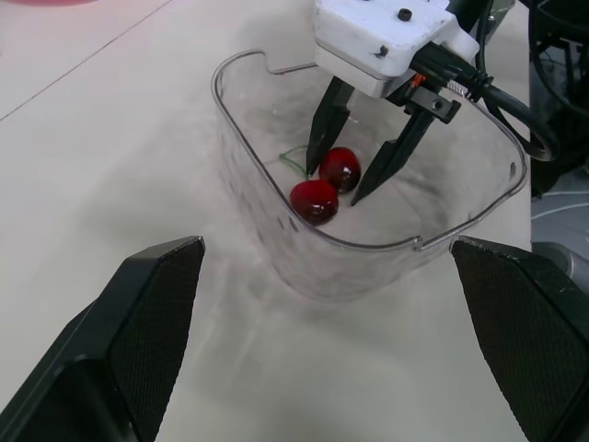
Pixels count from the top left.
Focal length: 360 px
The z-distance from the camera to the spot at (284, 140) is 10.9 inches.
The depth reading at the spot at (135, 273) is 2.8 inches.
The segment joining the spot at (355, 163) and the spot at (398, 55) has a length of 4.5 inches.
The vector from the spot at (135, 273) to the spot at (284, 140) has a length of 8.6 inches.
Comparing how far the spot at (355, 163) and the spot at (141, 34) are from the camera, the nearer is the spot at (355, 163).
